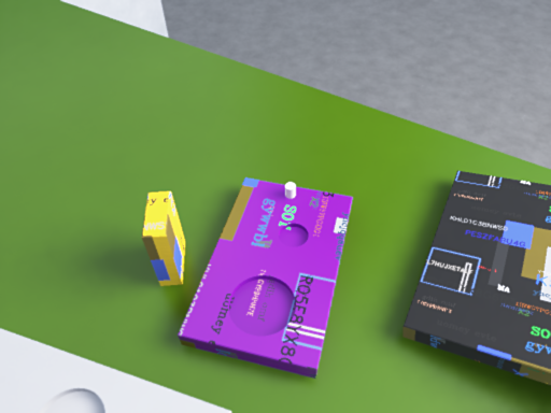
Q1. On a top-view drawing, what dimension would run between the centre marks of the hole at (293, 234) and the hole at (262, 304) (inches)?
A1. 2.2 in

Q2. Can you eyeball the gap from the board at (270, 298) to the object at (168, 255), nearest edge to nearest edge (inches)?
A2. 0.6 in

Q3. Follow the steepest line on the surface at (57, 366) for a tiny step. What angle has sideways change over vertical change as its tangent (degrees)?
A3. 90 deg

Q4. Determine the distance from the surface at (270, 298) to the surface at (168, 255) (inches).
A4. 2.6 in

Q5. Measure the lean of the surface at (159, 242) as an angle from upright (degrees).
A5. 0 deg

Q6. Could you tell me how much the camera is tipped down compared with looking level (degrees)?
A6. 49 deg

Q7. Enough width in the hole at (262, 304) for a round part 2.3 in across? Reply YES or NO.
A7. NO

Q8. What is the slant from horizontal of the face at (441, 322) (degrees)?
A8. 11 deg

